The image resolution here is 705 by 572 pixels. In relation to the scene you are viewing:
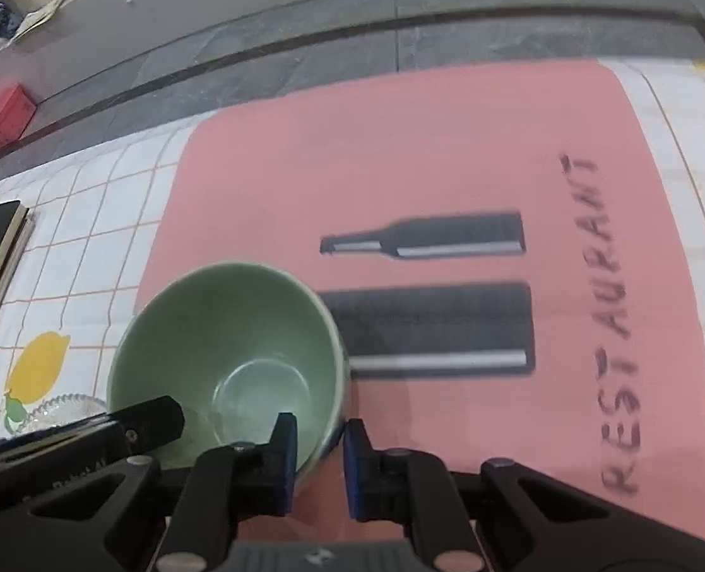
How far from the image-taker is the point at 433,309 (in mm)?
215

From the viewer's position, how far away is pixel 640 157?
22.0cm

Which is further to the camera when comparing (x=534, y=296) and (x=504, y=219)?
(x=504, y=219)

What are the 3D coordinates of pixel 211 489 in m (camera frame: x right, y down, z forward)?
(-0.024, 0.035, 0.074)

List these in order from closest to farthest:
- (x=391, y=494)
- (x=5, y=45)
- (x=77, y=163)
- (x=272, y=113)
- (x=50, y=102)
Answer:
(x=391, y=494) < (x=272, y=113) < (x=77, y=163) < (x=5, y=45) < (x=50, y=102)

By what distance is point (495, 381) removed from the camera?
0.192 m

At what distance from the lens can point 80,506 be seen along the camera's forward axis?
67 mm

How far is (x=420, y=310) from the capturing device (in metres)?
0.216

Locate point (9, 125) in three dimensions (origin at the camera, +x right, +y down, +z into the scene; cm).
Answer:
(-125.8, -62.7, 134.6)

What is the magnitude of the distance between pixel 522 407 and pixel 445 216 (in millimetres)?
102

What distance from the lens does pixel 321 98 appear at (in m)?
0.305

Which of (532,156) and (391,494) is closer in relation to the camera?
(391,494)

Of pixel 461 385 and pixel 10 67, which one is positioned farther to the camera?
pixel 10 67

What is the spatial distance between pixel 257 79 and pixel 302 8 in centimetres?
31.5

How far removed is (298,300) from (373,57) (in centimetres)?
95.3

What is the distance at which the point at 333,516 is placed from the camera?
0.599ft

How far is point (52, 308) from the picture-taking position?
0.954 feet

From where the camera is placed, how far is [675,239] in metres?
0.195

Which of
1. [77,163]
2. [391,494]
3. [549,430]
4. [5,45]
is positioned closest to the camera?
[391,494]

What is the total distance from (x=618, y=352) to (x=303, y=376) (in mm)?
136

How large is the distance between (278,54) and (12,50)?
3.518 ft

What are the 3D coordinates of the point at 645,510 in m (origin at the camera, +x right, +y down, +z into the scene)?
(0.122, 0.088, 0.149)

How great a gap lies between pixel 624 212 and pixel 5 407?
1.345 feet
